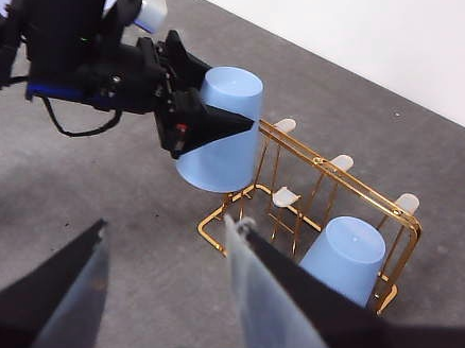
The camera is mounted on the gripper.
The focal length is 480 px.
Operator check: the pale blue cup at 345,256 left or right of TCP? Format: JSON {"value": "right"}
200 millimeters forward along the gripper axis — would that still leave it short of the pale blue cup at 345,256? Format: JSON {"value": true}
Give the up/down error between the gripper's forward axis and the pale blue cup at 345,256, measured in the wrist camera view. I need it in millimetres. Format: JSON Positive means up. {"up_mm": -187}
